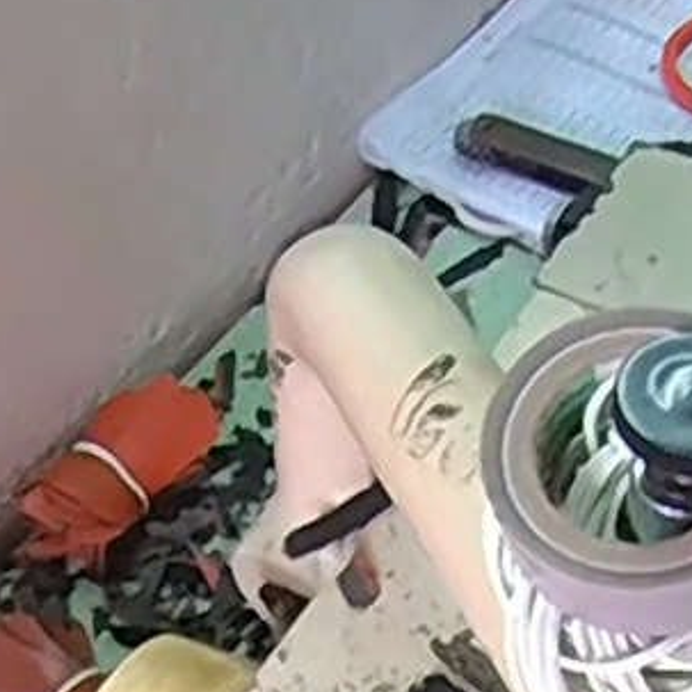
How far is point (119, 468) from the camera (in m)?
0.587
